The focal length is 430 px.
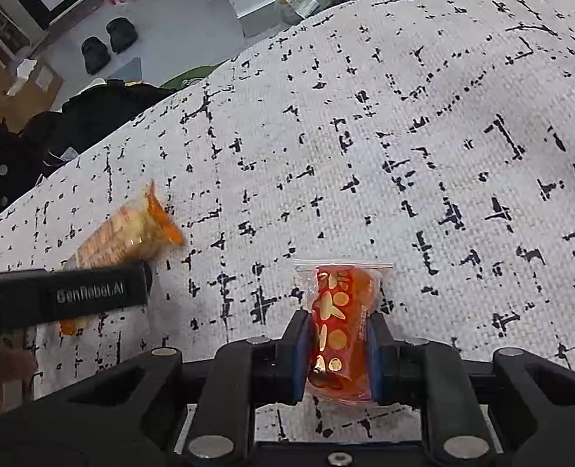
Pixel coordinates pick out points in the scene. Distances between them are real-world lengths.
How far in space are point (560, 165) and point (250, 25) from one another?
3.969 ft

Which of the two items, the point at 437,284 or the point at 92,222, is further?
the point at 92,222

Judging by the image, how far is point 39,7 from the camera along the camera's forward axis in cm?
238.6

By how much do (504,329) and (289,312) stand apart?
0.307 ft

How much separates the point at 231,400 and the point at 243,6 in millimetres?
1314

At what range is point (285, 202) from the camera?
225 mm

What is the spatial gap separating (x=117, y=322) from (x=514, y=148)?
235mm

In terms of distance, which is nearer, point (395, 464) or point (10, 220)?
point (395, 464)

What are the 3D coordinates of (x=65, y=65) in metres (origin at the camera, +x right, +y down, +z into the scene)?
(-1.136, -0.816, 1.863)

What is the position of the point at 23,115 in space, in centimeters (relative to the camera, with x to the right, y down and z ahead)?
(-111.8, -47.3, 152.9)

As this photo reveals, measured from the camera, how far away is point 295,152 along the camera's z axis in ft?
0.774

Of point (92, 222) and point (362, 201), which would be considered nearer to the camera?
point (362, 201)

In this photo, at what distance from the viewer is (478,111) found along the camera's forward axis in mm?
185

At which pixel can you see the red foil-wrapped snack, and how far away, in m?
(341,329), 0.132 m

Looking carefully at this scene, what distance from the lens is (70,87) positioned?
5.420 ft

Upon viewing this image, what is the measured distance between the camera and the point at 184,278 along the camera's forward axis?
0.233 metres

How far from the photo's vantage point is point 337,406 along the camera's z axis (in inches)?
6.52

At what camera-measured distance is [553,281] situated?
14.3 centimetres
